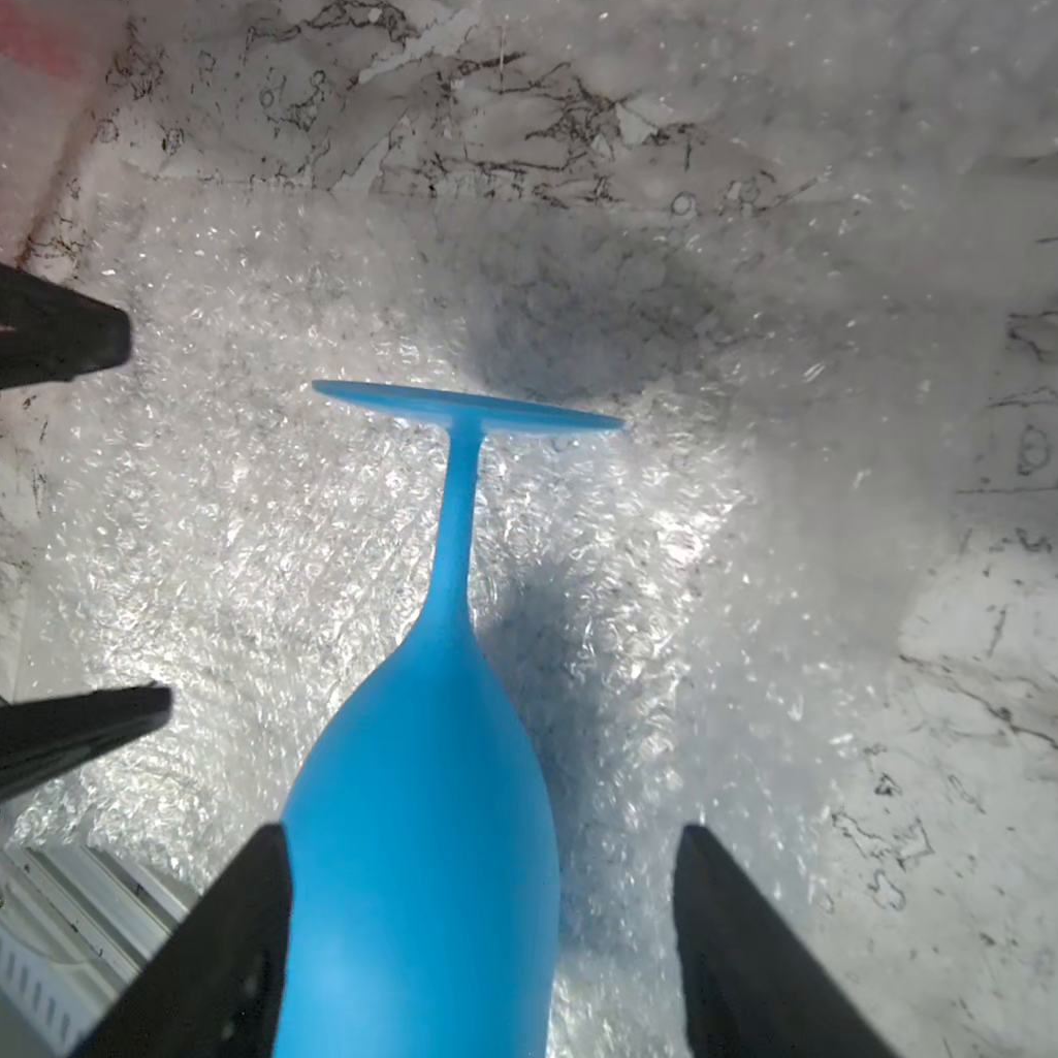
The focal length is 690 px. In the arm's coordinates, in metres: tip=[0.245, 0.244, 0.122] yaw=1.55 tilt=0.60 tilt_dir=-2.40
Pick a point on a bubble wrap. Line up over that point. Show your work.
Bubble wrap: at (699, 554)
Spot straight below the gripper: (659, 654)
Gap right in the picture ≈ 0.010 m
Gap up in the picture ≈ 0.027 m
Picture right, in the arm's axes = (cos(yaw), sin(yaw)) = (cos(1.55), sin(1.55)) = (0.021, 1.000)
Picture up, in the arm's axes = (-sin(yaw), cos(yaw)) = (-1.000, 0.021)
Move = gap right · picture right + gap up · picture up = 0.010 · (0.021, 1.000) + 0.027 · (-1.000, 0.021) = (-0.027, 0.011) m
Target = tip + move = (0.245, 0.244) + (-0.027, 0.011) = (0.218, 0.255) m
Length of the move = √((-0.027)² + 0.011²) = 0.029 m
Lined up before moving (within 0.02 m)? 0.029 ≥ 0.02, so no
